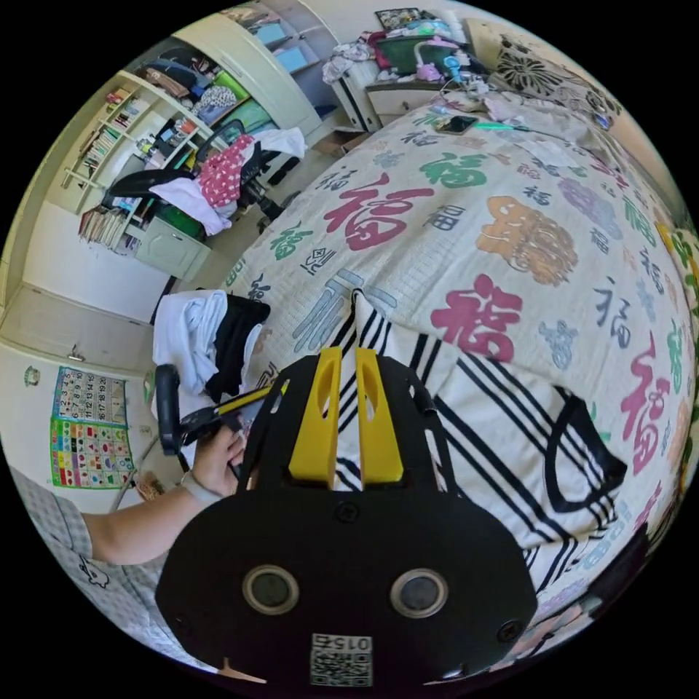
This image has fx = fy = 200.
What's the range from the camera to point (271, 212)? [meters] roughly 0.849 m
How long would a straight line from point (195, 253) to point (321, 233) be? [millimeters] roughly 1809 mm
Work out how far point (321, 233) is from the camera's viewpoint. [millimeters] roughly 357 mm
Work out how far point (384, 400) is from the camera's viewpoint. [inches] roughly 3.3 in
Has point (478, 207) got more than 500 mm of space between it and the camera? no
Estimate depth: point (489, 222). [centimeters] roughly 22.8 cm
